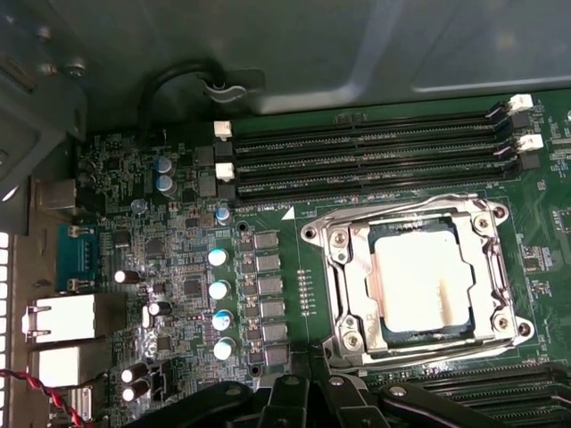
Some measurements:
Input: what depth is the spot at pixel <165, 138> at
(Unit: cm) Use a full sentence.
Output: Measured from the camera, the spot at pixel <165, 138> is 18 cm away.
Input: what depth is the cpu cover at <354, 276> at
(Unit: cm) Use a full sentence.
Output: Measured from the camera, the cpu cover at <354, 276> is 16 cm away.
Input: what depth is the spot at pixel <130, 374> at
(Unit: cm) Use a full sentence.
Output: Measured from the camera, the spot at pixel <130, 374> is 15 cm away.
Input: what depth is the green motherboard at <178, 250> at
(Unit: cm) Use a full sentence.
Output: Measured from the camera, the green motherboard at <178, 250> is 17 cm away.
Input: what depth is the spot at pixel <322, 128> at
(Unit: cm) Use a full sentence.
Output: Measured from the camera, the spot at pixel <322, 128> is 18 cm away.
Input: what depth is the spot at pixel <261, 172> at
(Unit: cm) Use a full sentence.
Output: Measured from the camera, the spot at pixel <261, 172> is 17 cm away.
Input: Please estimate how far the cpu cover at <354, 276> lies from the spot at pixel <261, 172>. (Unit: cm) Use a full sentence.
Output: Taking depth into account, the cpu cover at <354, 276> and the spot at pixel <261, 172> are 7 cm apart.
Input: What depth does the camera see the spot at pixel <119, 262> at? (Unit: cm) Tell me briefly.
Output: The depth of the spot at pixel <119, 262> is 17 cm.
